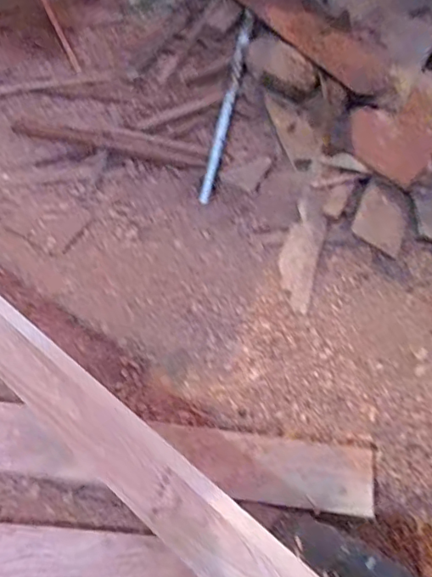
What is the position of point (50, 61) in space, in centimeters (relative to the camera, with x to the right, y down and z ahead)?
(-36.4, -49.6, 114.4)

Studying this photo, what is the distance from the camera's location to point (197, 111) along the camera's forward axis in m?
1.10

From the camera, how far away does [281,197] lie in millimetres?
1006

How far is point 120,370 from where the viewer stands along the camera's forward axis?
85.5cm

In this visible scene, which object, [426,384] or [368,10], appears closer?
[426,384]

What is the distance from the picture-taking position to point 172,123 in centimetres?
109.5

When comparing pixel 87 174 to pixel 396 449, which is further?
pixel 87 174

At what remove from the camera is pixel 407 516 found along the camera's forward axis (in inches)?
31.85

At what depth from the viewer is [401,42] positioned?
1109mm

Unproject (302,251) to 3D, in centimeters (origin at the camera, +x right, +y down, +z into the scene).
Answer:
(16.3, -6.8, 97.3)

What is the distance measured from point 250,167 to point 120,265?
336 mm

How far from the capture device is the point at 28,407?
72.8cm

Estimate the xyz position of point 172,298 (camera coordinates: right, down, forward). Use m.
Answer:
(-0.078, 0.019, 0.924)

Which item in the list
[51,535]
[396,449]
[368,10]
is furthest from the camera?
[368,10]

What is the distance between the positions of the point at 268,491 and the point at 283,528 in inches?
2.94

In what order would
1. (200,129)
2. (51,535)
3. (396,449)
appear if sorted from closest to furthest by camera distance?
(51,535) < (396,449) < (200,129)

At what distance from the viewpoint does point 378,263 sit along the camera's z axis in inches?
38.68

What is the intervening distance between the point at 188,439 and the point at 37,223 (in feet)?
1.72

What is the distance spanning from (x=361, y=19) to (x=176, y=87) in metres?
0.49

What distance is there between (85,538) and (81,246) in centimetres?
51.4

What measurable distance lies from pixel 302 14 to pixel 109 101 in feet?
1.44

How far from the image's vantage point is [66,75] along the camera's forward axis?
1.13 m

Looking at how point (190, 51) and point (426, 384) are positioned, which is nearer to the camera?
point (426, 384)
